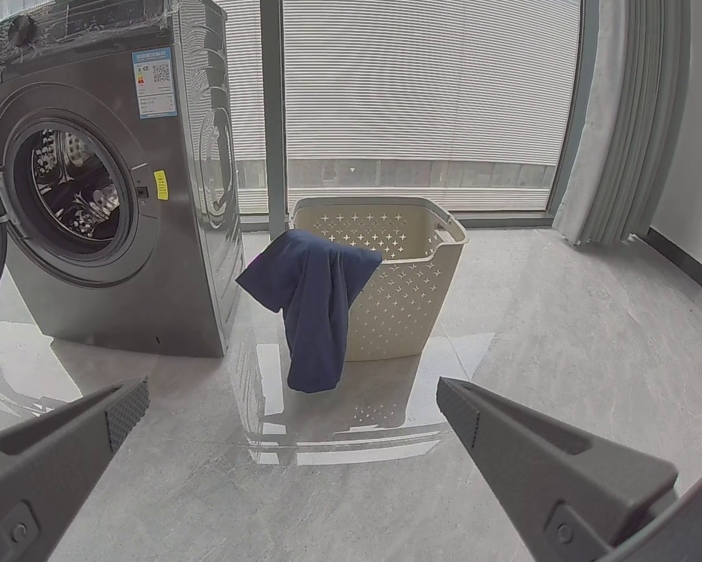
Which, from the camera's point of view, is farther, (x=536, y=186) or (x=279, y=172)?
(x=536, y=186)

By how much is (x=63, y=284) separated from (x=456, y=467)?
0.96 metres

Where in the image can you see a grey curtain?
(624, 64)

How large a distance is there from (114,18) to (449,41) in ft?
4.00

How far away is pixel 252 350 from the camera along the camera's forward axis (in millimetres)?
796

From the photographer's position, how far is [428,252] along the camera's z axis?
2.755ft

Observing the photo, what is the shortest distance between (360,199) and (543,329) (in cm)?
70.9

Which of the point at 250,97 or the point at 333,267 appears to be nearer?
the point at 333,267

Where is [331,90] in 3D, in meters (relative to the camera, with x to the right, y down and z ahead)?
(-0.050, -0.731, 1.061)

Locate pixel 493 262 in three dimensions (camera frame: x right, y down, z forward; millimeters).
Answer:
(581, -60, 1249)

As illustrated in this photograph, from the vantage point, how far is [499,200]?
152.5 cm

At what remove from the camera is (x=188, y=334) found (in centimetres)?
67.6

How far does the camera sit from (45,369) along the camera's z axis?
58.7cm

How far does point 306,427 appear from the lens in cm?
64.8

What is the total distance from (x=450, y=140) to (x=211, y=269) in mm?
1163

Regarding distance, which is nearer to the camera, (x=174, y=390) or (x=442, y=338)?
(x=174, y=390)

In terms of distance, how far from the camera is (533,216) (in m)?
1.55

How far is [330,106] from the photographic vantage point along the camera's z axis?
109.8 centimetres
